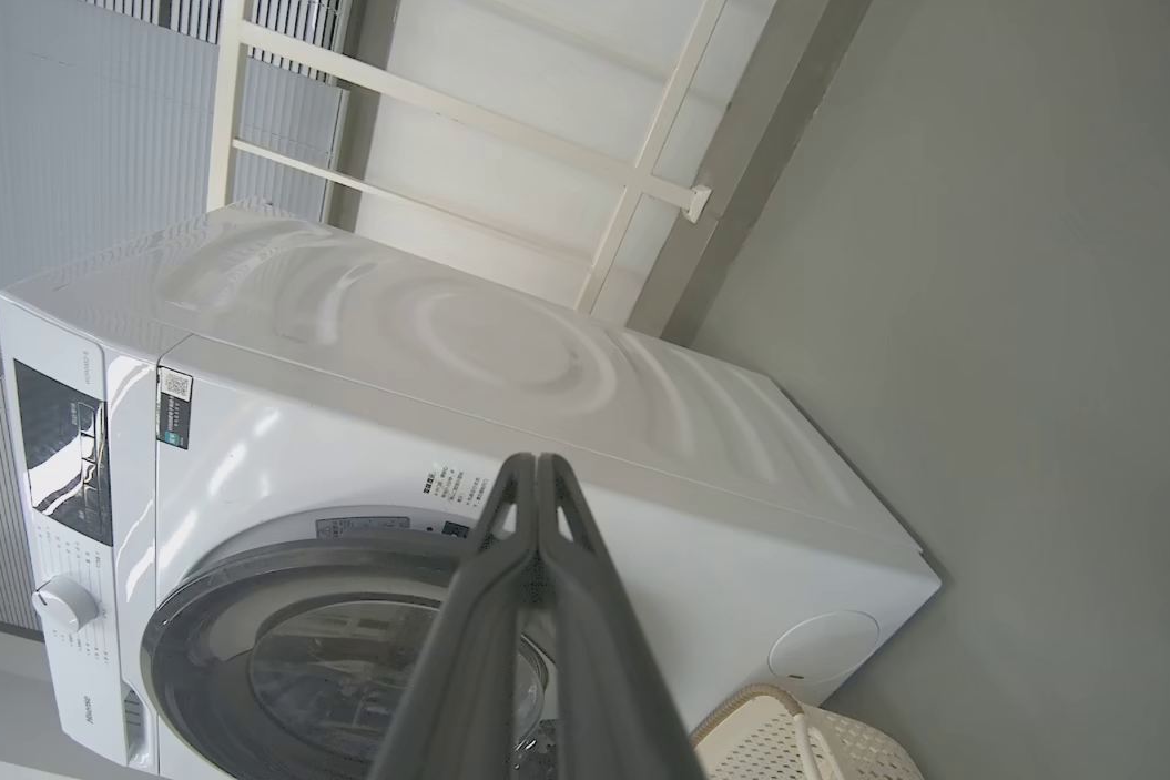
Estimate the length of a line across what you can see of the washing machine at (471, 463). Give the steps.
Actual size ≈ 84.2 cm
Endpoints: (28, 534), (798, 412)
Size in pixels = sqrt((798 - 28)^2 + (534 - 412)^2) = 780 px
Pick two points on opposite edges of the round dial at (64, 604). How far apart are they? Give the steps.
Actual size ≈ 5.1 cm
Endpoints: (47, 581), (81, 626)
Size in pixels = sqrt((81 - 47)^2 + (626 - 581)^2) = 56 px
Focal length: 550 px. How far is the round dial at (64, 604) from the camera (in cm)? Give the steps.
Distance from the camera = focal length * actual size / size in pixels = 550 * 5.1 / 56 = 50.1 cm
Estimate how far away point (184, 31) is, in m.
1.168
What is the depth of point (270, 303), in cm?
49.9
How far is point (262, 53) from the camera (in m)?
1.051
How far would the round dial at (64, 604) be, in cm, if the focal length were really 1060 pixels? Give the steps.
Distance from the camera = focal length * actual size / size in pixels = 1060 * 5.1 / 56 = 96.5 cm
